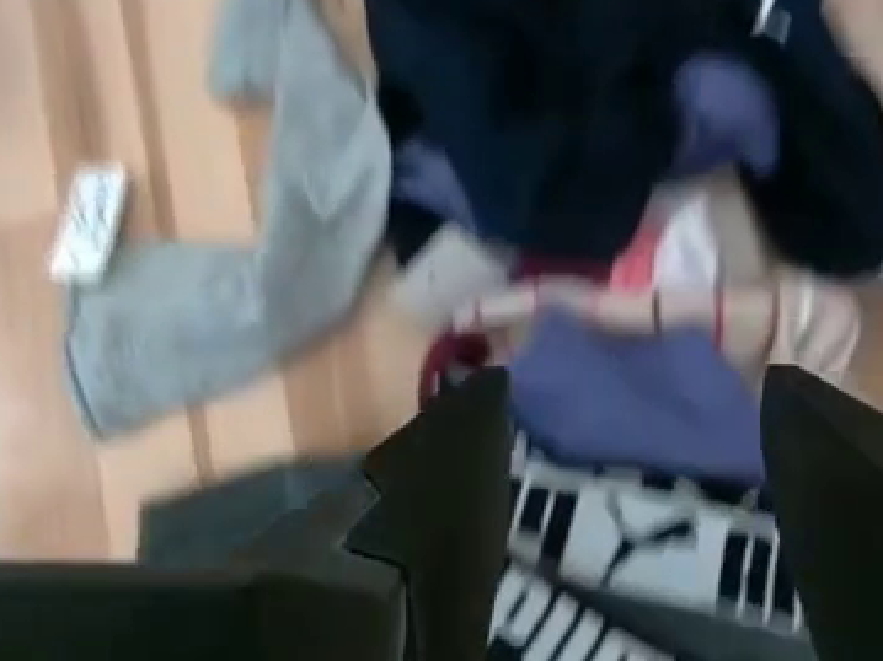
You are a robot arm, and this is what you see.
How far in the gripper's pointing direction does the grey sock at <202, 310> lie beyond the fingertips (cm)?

18.6 centimetres

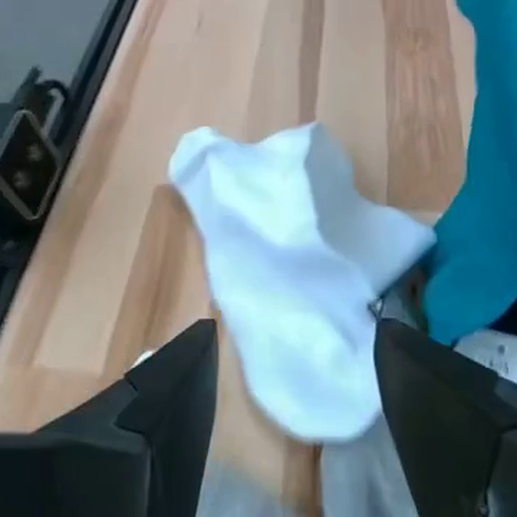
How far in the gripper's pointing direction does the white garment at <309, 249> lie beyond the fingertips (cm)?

7.6 centimetres

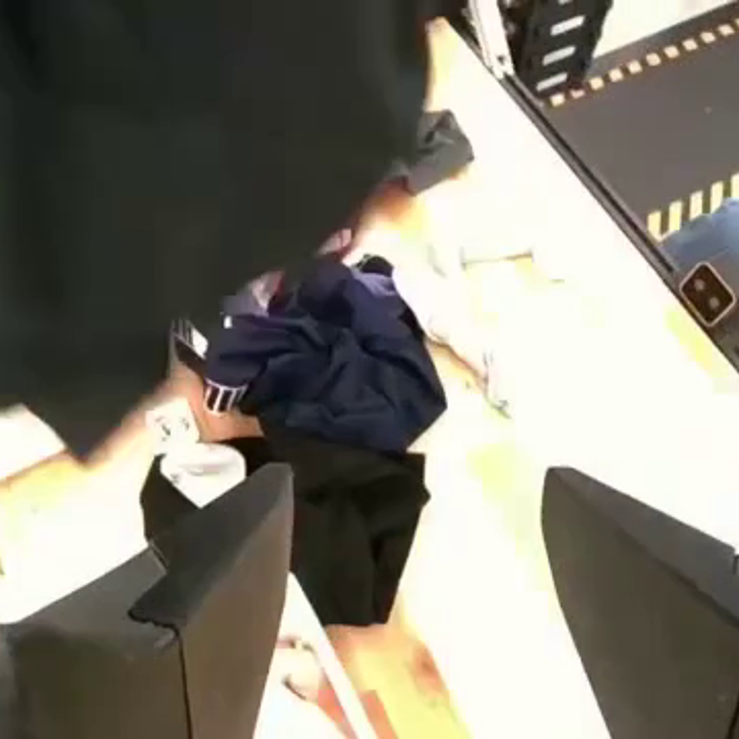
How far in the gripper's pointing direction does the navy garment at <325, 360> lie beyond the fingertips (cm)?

36.1 centimetres

